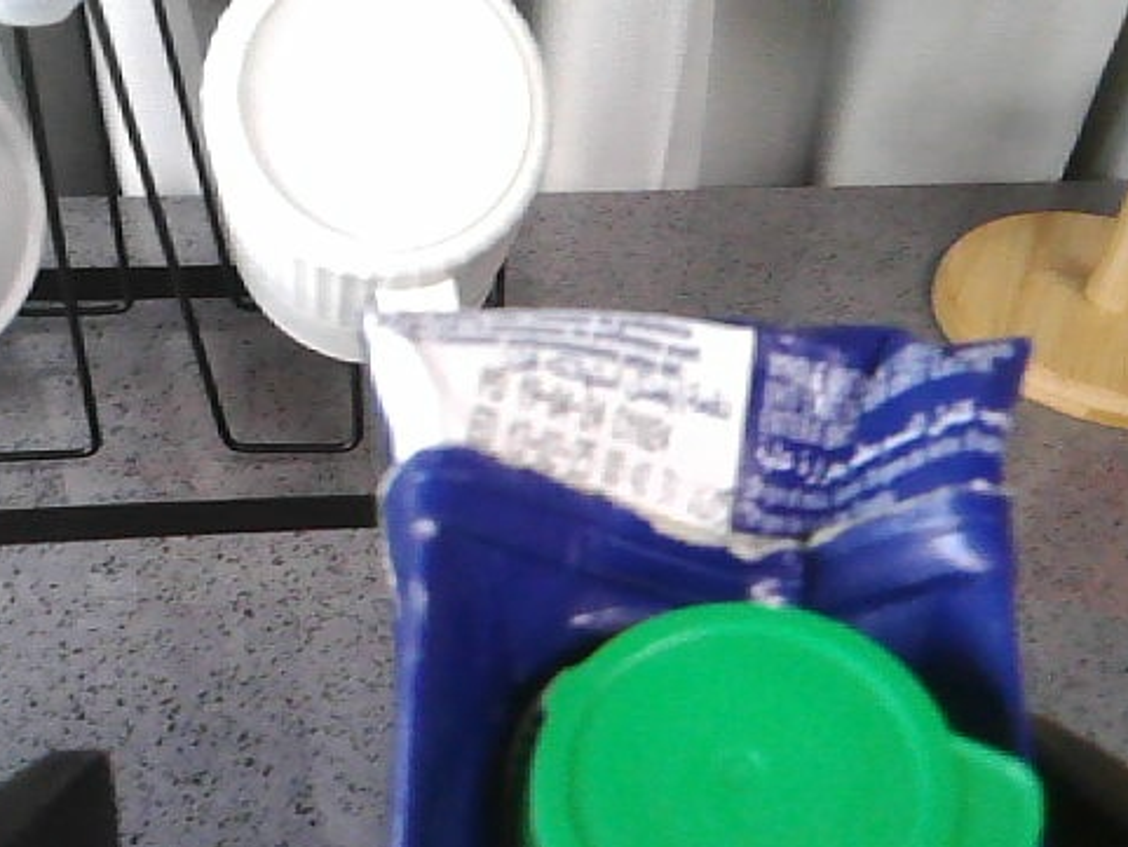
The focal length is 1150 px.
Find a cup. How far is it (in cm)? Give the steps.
Location: (374, 130)
Endpoints: (216, 180), (538, 180)
Apparent span = 538 − 216 = 322 px
Actual span ≈ 6.8 cm
Depth = focal length × actual span / apparent span = 1150 × 6.8 / 322 = 24.3 cm
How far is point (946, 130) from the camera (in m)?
0.511
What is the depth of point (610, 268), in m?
0.484
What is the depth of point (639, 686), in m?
0.084
